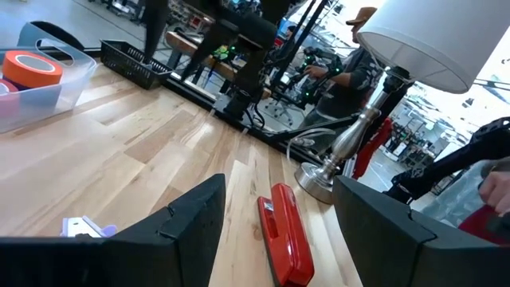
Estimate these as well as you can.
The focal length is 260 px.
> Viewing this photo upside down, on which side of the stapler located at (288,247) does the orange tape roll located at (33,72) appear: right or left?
right
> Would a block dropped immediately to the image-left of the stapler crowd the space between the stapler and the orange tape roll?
yes
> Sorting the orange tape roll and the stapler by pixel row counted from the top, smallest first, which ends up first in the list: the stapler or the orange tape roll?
the orange tape roll
